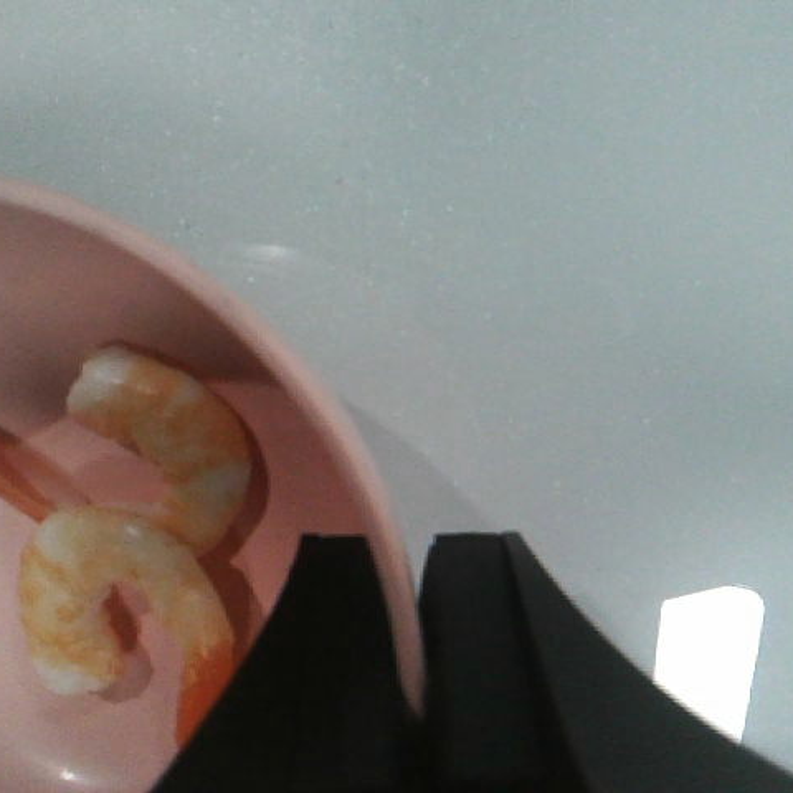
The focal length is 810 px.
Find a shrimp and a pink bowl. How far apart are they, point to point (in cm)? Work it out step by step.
Shrimp: at (142, 403), depth: about 14.2 cm
Pink bowl: at (2, 276), depth: about 12.9 cm
Offset across the image: about 2.7 cm
Depth offset = 14.2 - 12.9 = 1.3 cm
Distance = sqrt(offset across the image^2 + depth offset^2) = sqrt(2.7^2 + 1.3^2) = 3.0 cm
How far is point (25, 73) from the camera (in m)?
0.16
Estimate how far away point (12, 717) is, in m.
0.16
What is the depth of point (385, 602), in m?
0.09
